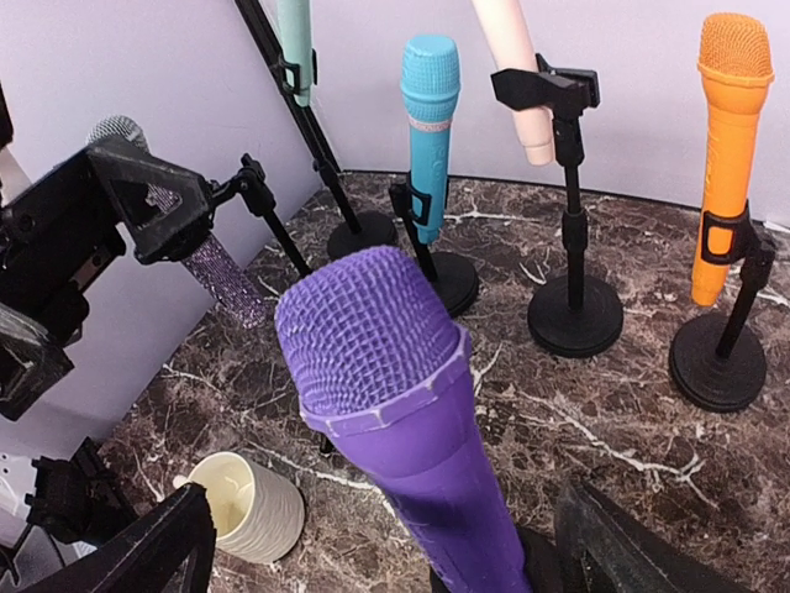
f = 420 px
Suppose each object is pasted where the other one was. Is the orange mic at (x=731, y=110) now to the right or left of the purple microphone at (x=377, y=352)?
left
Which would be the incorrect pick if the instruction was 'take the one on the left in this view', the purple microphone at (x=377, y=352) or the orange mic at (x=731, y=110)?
the orange mic
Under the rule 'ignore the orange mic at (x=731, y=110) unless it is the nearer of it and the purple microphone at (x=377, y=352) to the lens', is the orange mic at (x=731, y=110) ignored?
yes
